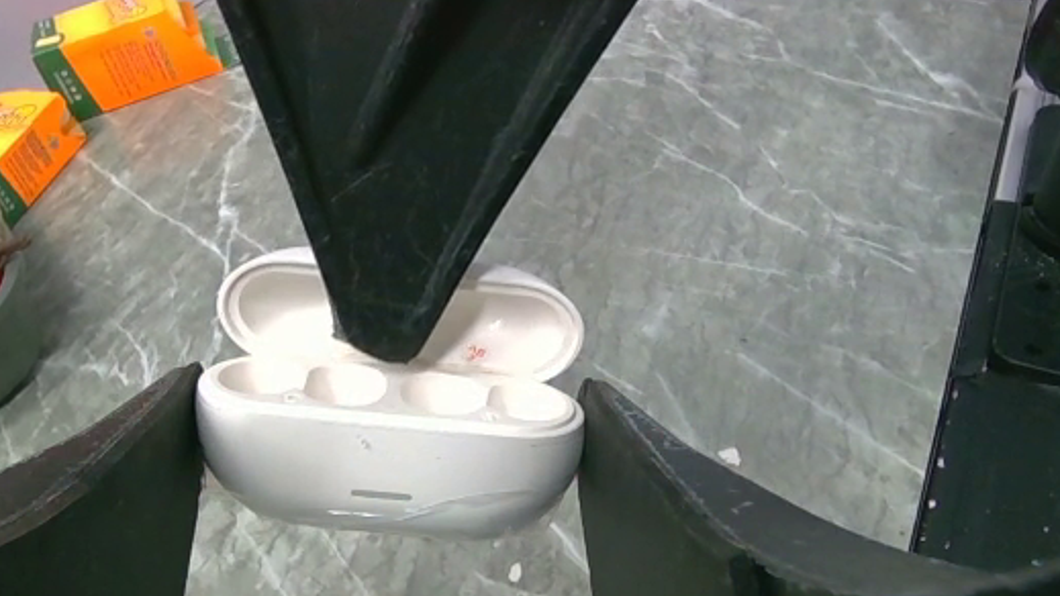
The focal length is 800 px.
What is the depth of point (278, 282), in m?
0.145
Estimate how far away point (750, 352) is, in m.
0.383
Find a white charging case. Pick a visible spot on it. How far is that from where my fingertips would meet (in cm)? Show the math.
Where the fingertips would meet: at (400, 396), depth ≈ 14.9 cm
White charging case: at (450, 443), depth ≈ 12.8 cm
Ahead = object depth - fingertip depth = 12.8 - 14.9 = -2.1 cm
Right of the fingertips ≈ 0.9 cm
Down from the fingertips ≈ 0.5 cm
Distance = √(ahead² + right² + down²) = √((-2.1)² + 0.9² + 0.5²) = 2.3 cm
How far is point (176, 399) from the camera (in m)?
0.128
